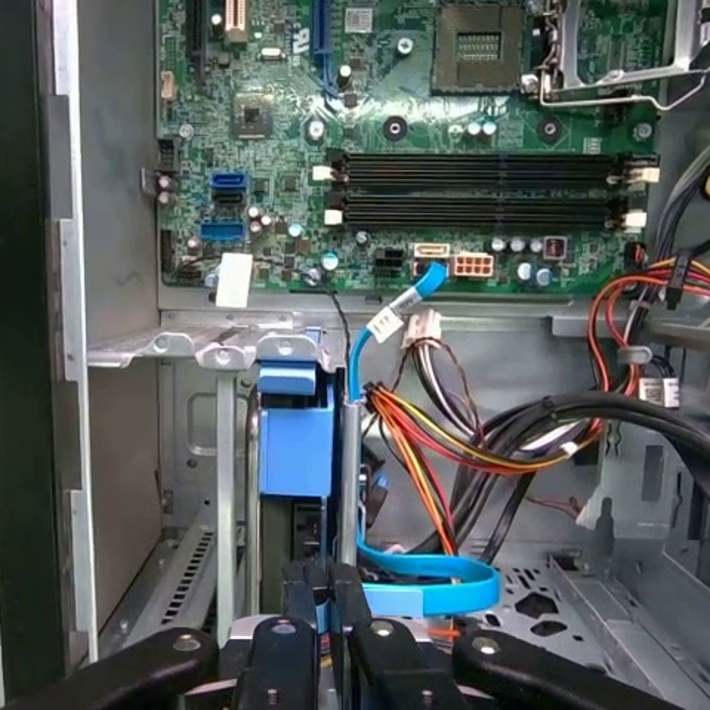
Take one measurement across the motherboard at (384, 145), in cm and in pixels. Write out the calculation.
Real size: about 24.1 cm
Opposite edges: (159, 142), (653, 150)
Size in pixels = sqrt((653 - 159)^2 + (150 - 142)^2) = 494 px
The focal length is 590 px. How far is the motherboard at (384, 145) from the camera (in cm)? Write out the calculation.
Distance from the camera = focal length * real size / size in pixels = 590 * 24.1 / 494 = 28.8 cm
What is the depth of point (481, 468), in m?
0.25
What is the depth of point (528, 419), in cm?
26.5
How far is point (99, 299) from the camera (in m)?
0.24
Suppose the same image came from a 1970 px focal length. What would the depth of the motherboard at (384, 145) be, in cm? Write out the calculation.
Distance from the camera = focal length * real size / size in pixels = 1970 * 24.1 / 494 = 96.1 cm
